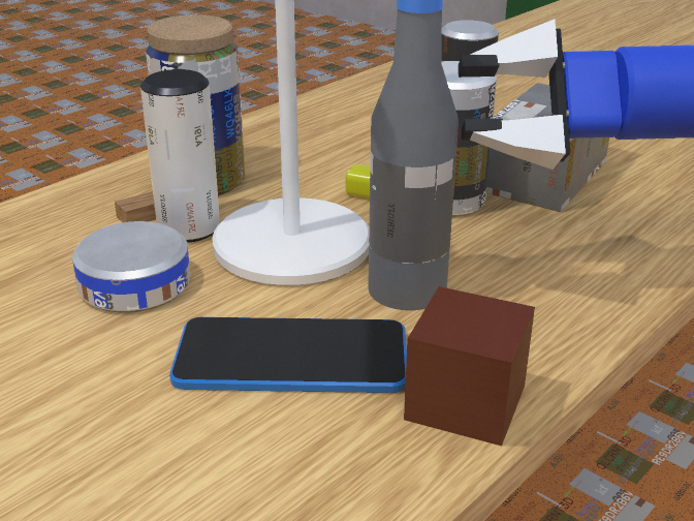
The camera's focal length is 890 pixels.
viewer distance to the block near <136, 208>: 766 millimeters
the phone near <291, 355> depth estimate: 597 millimeters
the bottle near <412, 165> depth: 600 millimeters
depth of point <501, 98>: 1043 millimeters
